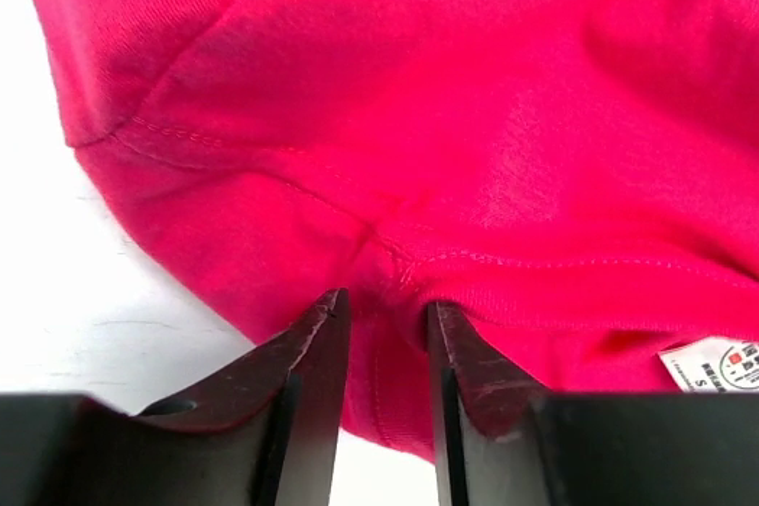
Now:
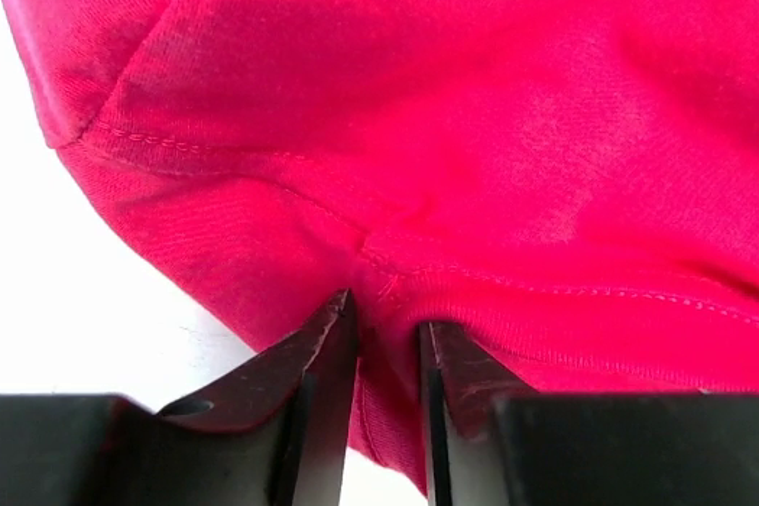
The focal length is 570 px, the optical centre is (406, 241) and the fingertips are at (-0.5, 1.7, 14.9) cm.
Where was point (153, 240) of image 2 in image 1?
[163, 234]
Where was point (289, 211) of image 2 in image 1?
[289, 205]
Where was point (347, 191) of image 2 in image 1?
[347, 184]
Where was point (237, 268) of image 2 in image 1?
[234, 260]
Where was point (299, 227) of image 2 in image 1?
[298, 220]
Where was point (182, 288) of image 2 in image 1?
[184, 281]
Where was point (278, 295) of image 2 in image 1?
[273, 285]
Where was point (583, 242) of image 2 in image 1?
[567, 218]
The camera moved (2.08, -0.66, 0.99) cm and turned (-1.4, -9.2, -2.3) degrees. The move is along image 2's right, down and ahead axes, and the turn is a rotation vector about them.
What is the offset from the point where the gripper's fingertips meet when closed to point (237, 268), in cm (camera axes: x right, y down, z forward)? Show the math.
Match in image 1: (234, 260)
Lens distortion: small
Without the rotation = (234, 260) rotated by (1.4, 9.2, 2.3) degrees = (330, 241)
Shift in x = 330 - 237 = 93 px
Pixels from centre = 330 - 406 = -76 px
Depth = (focal length · move right - pixels from centre · move ahead) / shift = (570 · 2.08 - (-76) · 0.99) / 93 = (1185.6 - (-75.24)) / 93 = 1260.84 / 93 = 13.6 cm
Right of the camera = (x - centre x) · depth / focal length = (237 - 406) · 13.6 / 570 = -4.0 cm
Down from the camera = (y - centre y) · depth / focal length = (268 - 241) · 13.6 / 570 = 0.6 cm
From the fingertips = (right, down, depth) - fingertips = (-4.0, 0.6, 13.6) - (-0.5, 1.7, 14.9) = (-3.5, -1.1, -1.3) cm
If I closed now, would that point be between the fingertips? maybe
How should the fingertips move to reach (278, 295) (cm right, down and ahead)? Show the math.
Match in image 1: (273, 285)
Lens distortion: small
Without the rotation = (273, 285) rotated by (1.4, 9.2, 2.3) degrees = (366, 267)
Shift in x = 366 - 278 = 88 px
Pixels from centre = 366 - 406 = -40 px
Depth = (focal length · move right - pixels from centre · move ahead) / shift = (570 · 2.08 - (-40) · 0.99) / 88 = (1185.6 - (-39.6)) / 88 = 1225.2 / 88 = 13.9 cm
Right of the camera = (x - centre x) · depth / focal length = (278 - 406) · 13.9 / 570 = -3.1 cm
Down from the camera = (y - centre y) · depth / focal length = (295 - 241) · 13.9 / 570 = 1.3 cm
From the fingertips = (right, down, depth) - fingertips = (-3.1, 1.3, 13.9) - (-0.5, 1.7, 14.9) = (-2.6, -0.4, -1.0) cm
If I closed now, would that point be between the fingertips? maybe
